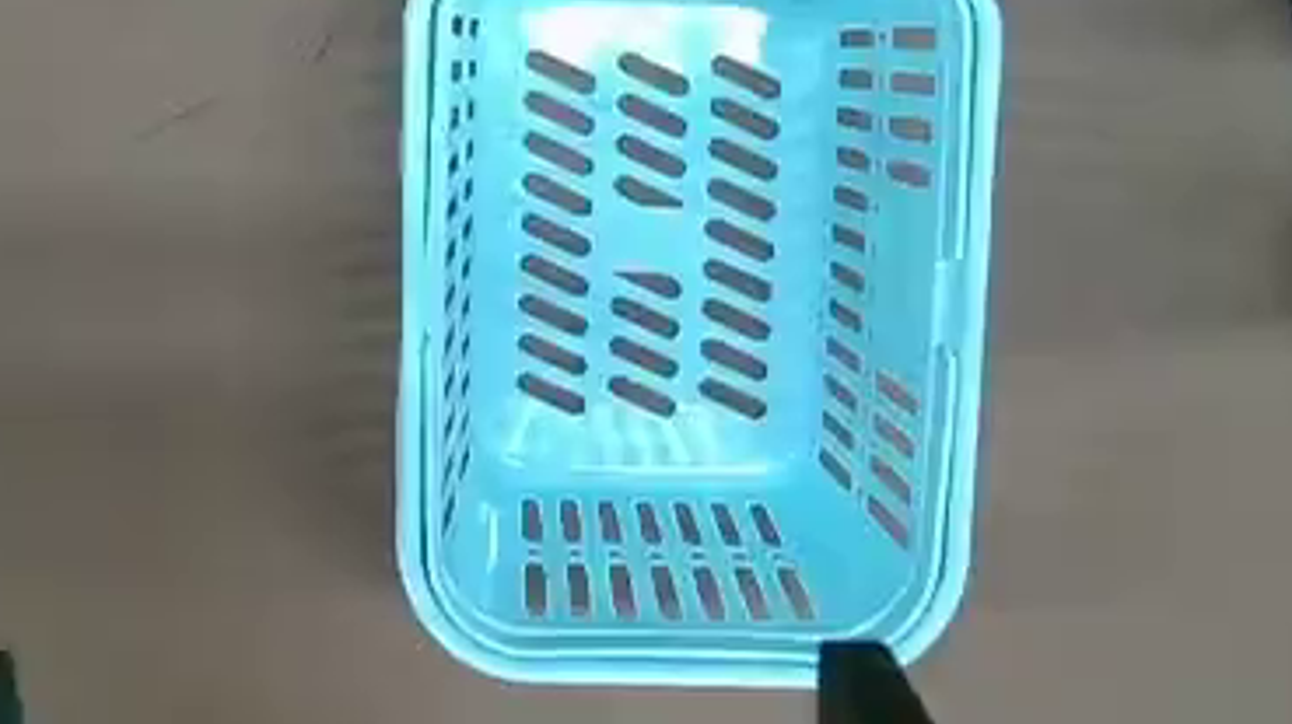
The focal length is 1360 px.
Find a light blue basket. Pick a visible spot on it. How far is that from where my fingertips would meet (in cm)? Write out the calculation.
Where the fingertips would meet: pixel (430, 655), depth ~ 15.6 cm
Light blue basket: pixel (698, 285), depth ~ 61.0 cm
Ahead = object depth - fingertip depth = 61.0 - 15.6 = 45.4 cm
Right of the fingertips ~ 9.5 cm
Down from the fingertips ~ -0.8 cm
Total distance = sqrt(ahead**2 + right**2 + down**2) = sqrt(45.4**2 + 9.5**2 + (-0.8)**2) = 46.4 cm
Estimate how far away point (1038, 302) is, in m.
0.617
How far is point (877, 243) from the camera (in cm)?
53.9
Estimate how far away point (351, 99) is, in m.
0.604
